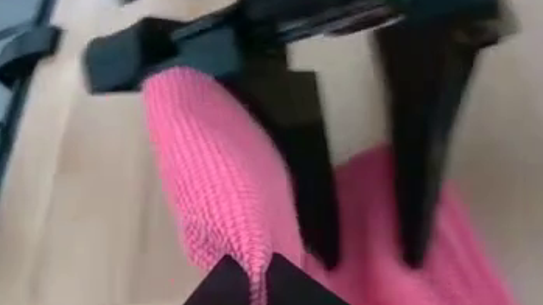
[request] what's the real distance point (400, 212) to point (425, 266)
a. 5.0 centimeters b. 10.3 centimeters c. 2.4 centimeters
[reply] c.
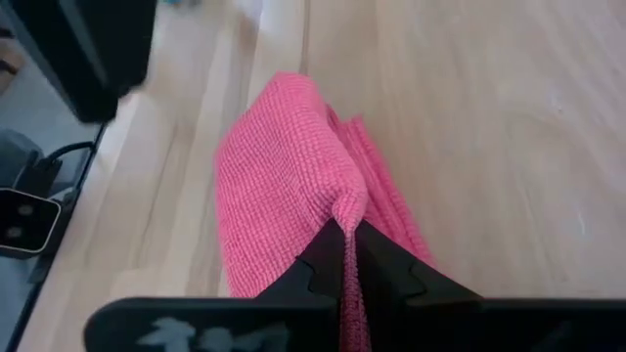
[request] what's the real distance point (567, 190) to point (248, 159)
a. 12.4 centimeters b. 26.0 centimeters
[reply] a.
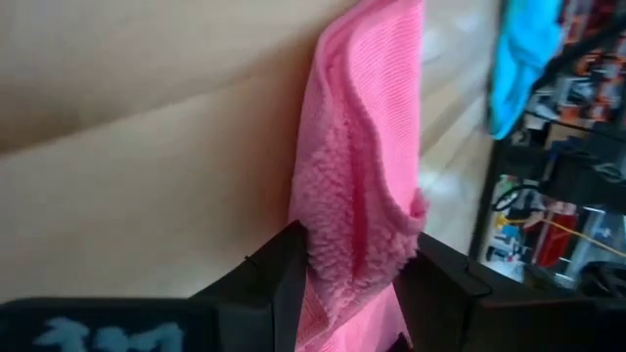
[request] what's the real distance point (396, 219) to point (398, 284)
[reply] 1.9 centimeters
